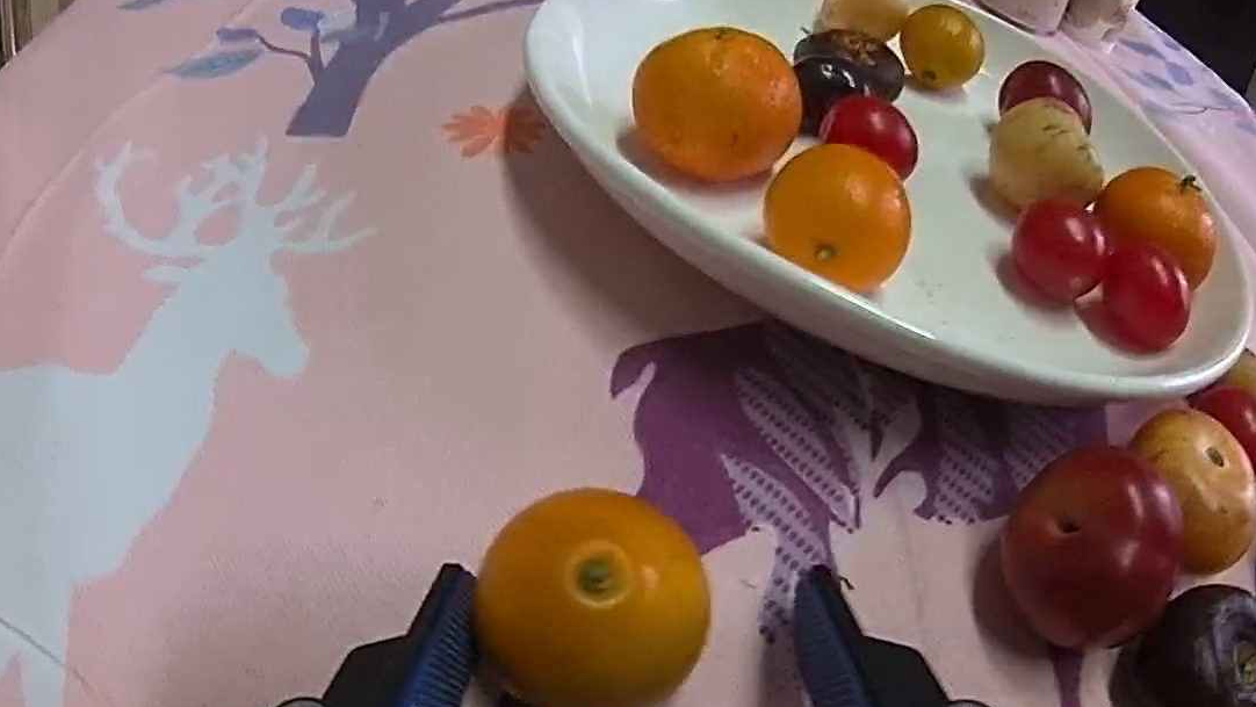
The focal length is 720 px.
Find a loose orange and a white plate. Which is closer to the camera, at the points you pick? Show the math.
Loose orange: pixel (594, 607), depth ≈ 9.5 cm
White plate: pixel (600, 27), depth ≈ 22.3 cm
Depths: 9.5 < 22.3
Answer: loose orange
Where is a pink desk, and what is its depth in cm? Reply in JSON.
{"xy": [66, 247], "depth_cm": 16.0}
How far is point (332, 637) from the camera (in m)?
0.12
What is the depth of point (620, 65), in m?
0.23
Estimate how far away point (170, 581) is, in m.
0.12
